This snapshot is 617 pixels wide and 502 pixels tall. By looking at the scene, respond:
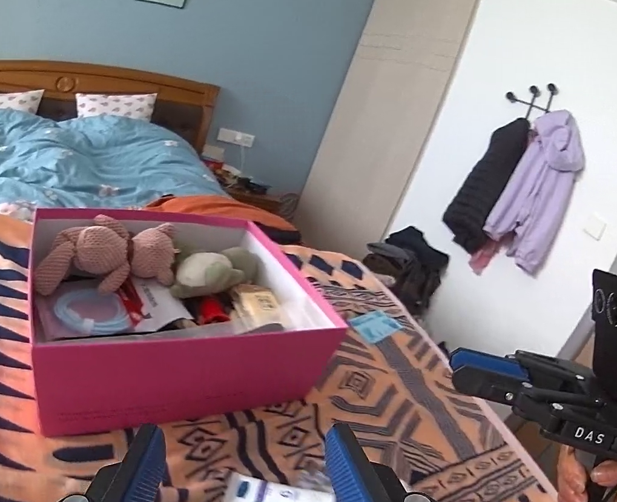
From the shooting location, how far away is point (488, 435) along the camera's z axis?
1.618ft

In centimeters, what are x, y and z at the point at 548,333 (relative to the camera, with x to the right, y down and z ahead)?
(103.5, 27.5, 133.1)

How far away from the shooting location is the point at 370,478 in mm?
80

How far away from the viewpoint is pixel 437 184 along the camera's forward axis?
191.4 cm

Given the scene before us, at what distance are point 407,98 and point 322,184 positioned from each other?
88.3cm

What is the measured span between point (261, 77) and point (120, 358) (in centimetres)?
237.7

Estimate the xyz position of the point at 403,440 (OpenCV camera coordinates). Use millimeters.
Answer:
(125, 224, 408)

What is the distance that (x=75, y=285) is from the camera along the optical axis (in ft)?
1.202

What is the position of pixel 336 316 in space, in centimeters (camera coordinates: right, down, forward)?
(3.0, 6.7, 38.4)

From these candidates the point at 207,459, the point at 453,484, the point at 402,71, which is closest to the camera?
the point at 207,459

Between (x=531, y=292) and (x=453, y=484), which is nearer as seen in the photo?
(x=453, y=484)

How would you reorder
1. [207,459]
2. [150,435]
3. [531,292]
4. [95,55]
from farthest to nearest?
[95,55]
[531,292]
[207,459]
[150,435]

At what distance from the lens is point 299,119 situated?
2537 mm

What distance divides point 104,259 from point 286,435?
26.9 cm

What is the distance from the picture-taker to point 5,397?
0.760ft

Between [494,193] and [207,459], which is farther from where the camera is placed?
[494,193]

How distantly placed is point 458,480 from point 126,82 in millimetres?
2241

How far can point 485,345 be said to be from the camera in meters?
1.565

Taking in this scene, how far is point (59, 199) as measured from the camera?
84.2cm

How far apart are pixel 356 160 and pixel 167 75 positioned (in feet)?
4.180

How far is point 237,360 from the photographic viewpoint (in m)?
0.303

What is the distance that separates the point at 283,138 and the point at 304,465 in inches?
96.61
